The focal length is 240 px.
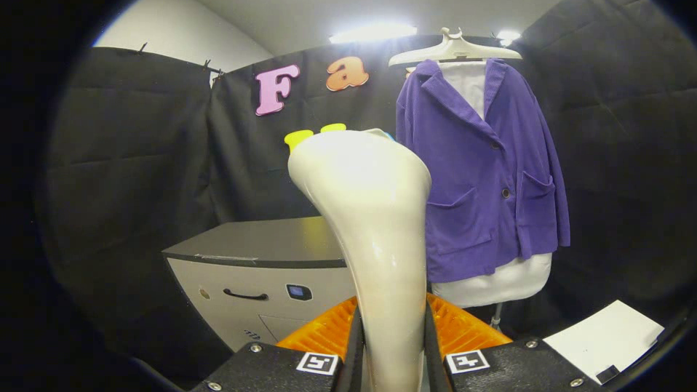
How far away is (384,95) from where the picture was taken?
110.0 cm

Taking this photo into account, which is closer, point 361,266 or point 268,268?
point 361,266

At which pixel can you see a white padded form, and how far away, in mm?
(500, 282), 445 mm

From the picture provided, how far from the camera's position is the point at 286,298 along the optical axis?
38.1cm

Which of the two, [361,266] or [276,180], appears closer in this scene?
[361,266]

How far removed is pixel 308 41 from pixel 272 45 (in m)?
0.505

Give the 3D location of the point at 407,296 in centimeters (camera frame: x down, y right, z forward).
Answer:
(6.0, 2.8, 11.2)

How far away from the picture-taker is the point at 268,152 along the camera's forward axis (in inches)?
46.32

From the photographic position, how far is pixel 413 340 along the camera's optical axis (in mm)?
101

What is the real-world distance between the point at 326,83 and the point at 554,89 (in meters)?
1.162

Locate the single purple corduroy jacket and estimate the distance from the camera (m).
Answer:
[482,169], 0.471 m

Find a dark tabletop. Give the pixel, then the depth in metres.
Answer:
(260, 242), 0.477 metres

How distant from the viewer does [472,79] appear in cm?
47.5

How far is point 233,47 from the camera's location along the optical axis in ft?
5.820

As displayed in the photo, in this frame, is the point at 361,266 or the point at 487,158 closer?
the point at 361,266

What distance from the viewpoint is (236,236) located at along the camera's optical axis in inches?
22.08

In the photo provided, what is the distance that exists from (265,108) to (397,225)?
127.9cm

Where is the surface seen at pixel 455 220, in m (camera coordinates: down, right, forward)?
(0.065, 0.235, 0.491)

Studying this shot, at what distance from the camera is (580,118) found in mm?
561

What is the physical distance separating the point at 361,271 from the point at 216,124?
1.405 m
